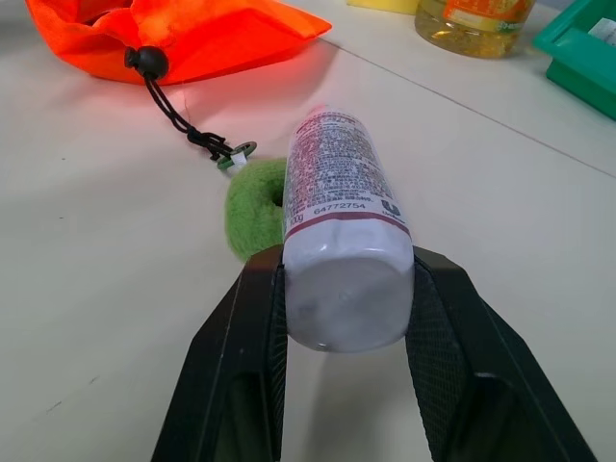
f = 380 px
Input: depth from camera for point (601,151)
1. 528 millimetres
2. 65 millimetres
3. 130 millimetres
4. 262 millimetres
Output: 4.
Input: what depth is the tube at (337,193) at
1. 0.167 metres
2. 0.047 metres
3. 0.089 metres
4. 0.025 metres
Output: 3.
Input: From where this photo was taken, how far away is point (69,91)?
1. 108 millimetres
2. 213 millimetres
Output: 2.
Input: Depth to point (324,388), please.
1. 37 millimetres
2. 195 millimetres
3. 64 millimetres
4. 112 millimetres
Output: 4.
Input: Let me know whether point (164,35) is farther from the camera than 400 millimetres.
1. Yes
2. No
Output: 2.
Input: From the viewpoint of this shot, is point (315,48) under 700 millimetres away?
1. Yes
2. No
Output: 1.
